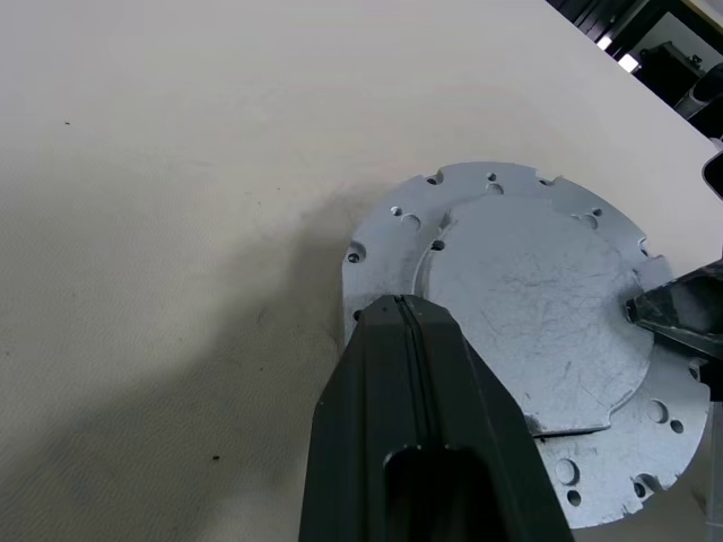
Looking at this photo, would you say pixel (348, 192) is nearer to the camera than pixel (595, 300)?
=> No
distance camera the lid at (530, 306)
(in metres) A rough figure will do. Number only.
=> 0.11
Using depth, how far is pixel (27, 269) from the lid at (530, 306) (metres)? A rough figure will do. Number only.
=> 0.12
